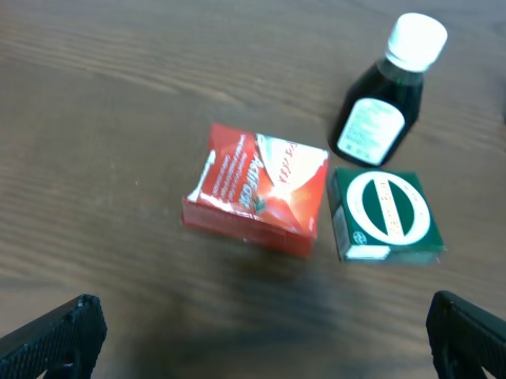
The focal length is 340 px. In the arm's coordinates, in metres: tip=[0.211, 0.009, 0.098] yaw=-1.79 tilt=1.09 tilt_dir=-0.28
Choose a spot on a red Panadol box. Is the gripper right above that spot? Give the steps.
Red Panadol box: at (256, 198)
Going straight down, the gripper lands at: (227, 371)
Error right in the picture ~ 0.010 m
Error up in the picture ~ 0.092 m
Picture right, in the arm's axes = (cos(yaw), sin(yaw)) = (cos(-1.79), sin(-1.79)) = (-0.217, -0.976)
Picture up, in the arm's axes = (-sin(yaw), cos(yaw)) = (0.976, -0.217)
Move = error right * picture right + error up * picture up = 0.010 * (-0.217, -0.976) + 0.092 * (0.976, -0.217) = (0.088, -0.030) m
Goal = tip + move = (0.211, 0.009) + (0.088, -0.030) = (0.299, -0.021) m
Distance to move = sqrt(0.088**2 + (-0.030)**2) = 0.093 m
Lined up (within 0.02 m)? 0.093 >= 0.02, so no
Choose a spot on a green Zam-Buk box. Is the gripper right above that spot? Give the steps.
Green Zam-Buk box: at (385, 226)
Going straight down, the gripper lands at: (227, 371)
Error right in the picture ~ 0.094 m
Error up in the picture ~ 0.082 m
Picture right, in the arm's axes = (cos(yaw), sin(yaw)) = (cos(-1.79), sin(-1.79)) = (-0.217, -0.976)
Picture up, in the arm's axes = (-sin(yaw), cos(yaw)) = (0.976, -0.217)
Move = error right * picture right + error up * picture up = 0.094 * (-0.217, -0.976) + 0.082 * (0.976, -0.217) = (0.060, -0.110) m
Goal = tip + move = (0.211, 0.009) + (0.060, -0.110) = (0.271, -0.101) m
Distance to move = sqrt(0.060**2 + (-0.110)**2) = 0.125 m
Lined up (within 0.02 m)? 0.125 >= 0.02, so no
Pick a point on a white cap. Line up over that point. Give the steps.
White cap: at (417, 38)
Going straight down, the gripper lands at: (227, 371)
Error right in the picture ~ 0.093 m
Error up in the picture ~ 0.160 m
Picture right, in the arm's axes = (cos(yaw), sin(yaw)) = (cos(-1.79), sin(-1.79)) = (-0.217, -0.976)
Picture up, in the arm's axes = (-sin(yaw), cos(yaw)) = (0.976, -0.217)
Move = error right * picture right + error up * picture up = 0.093 * (-0.217, -0.976) + 0.160 * (0.976, -0.217) = (0.136, -0.125) m
Goal = tip + move = (0.211, 0.009) + (0.136, -0.125) = (0.347, -0.116) m
Distance to move = sqrt(0.136**2 + (-0.125)**2) = 0.185 m
Lined up before moving (within 0.02 m)? 0.185 >= 0.02, so no
